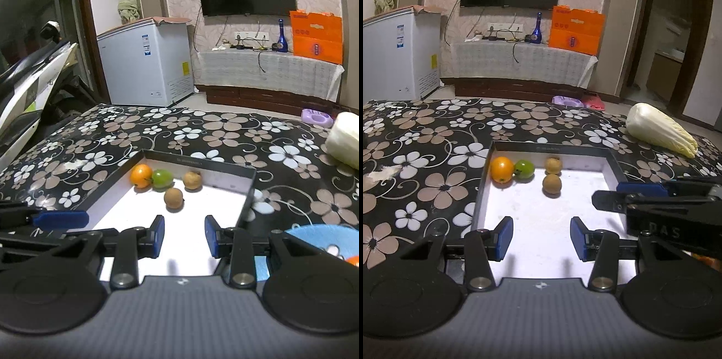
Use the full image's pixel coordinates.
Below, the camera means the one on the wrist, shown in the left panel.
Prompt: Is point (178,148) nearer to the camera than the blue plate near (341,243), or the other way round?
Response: The blue plate near (341,243) is closer to the camera.

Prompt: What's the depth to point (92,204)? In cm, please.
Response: The depth is 24.6cm.

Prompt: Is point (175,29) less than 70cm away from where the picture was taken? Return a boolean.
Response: false

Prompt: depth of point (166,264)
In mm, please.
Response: 199mm from the camera.

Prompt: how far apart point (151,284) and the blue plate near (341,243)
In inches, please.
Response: Looks like 7.9in.

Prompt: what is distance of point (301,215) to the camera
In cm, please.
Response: I'd estimate 22.1cm.

